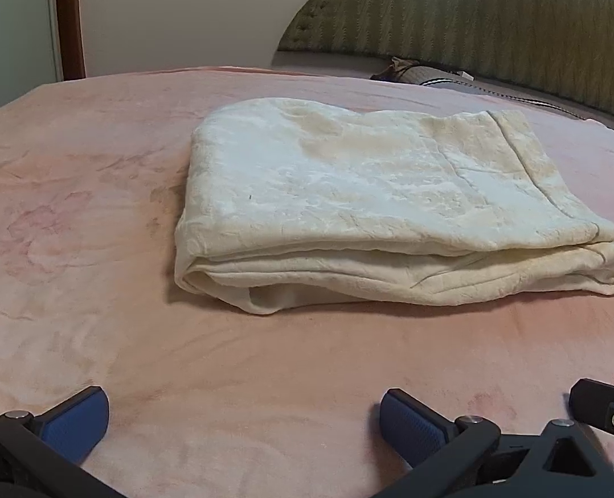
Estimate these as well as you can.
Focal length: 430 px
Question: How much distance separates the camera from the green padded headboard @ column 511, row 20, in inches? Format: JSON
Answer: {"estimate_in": 49.5}

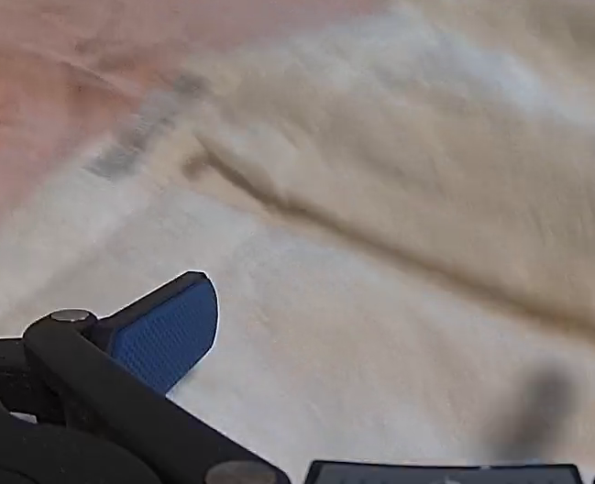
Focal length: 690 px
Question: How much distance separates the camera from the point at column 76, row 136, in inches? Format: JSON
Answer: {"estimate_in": 9.7}

